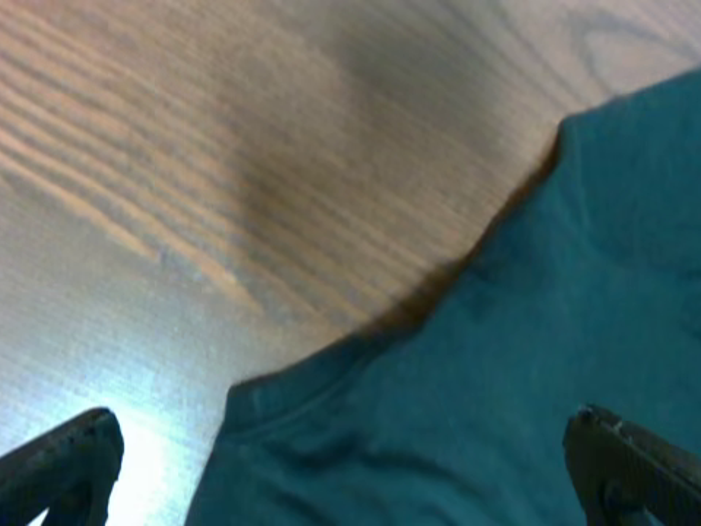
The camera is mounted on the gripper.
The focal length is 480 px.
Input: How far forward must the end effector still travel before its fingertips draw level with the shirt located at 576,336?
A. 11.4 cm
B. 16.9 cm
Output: B
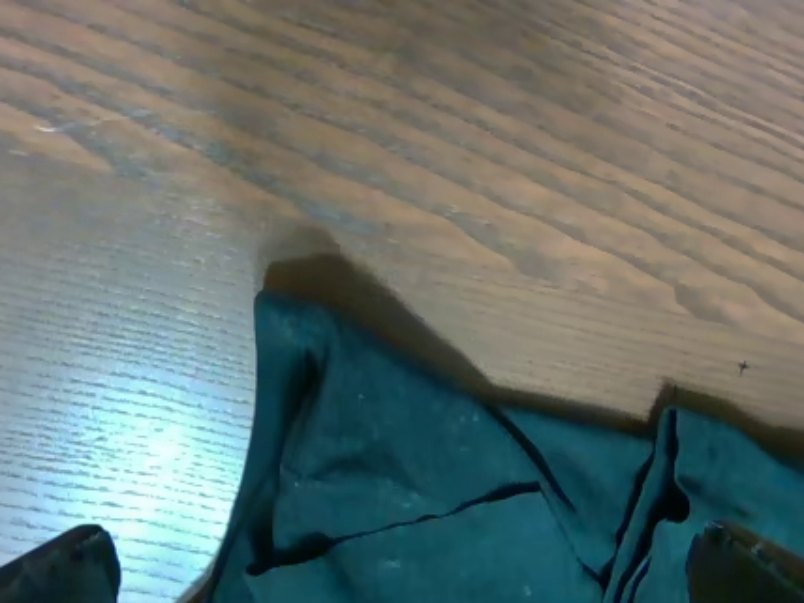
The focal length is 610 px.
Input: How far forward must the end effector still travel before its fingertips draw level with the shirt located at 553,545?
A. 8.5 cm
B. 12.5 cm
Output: B
